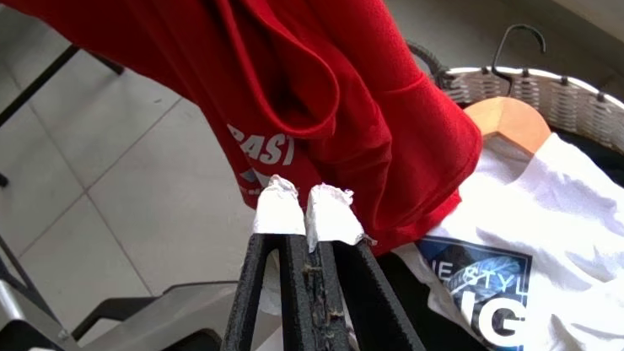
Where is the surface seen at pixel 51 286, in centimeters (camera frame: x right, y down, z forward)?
(-59.2, 25.1, 116.8)

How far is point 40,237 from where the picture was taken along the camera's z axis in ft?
4.032

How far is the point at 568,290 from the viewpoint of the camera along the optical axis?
51.7 cm

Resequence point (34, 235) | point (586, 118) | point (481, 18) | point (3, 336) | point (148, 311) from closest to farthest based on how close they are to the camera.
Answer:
point (3, 336)
point (586, 118)
point (148, 311)
point (481, 18)
point (34, 235)

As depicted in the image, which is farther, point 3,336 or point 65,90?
point 65,90

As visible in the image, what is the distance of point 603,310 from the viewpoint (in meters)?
0.485

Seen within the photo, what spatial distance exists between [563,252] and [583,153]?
0.467 feet

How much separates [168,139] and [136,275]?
310mm

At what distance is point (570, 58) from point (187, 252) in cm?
77.7

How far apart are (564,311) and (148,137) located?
3.176 feet

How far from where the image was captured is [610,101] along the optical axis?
0.579 metres

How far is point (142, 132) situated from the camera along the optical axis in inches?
48.73

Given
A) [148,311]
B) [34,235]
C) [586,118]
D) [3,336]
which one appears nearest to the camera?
[3,336]

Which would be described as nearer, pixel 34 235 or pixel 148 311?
pixel 148 311

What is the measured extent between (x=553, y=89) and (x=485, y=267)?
0.700ft

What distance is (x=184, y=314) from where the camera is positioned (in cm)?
74.4

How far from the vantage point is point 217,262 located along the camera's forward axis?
1054 mm

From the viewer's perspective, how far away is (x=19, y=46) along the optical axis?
1508mm

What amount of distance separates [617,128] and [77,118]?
116.5 centimetres

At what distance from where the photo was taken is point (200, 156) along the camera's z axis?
1161mm

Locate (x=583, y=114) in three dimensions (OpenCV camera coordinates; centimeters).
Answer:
(28.4, -6.3, 61.3)

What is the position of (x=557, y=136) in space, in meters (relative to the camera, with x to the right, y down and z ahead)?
(0.247, -0.038, 0.583)
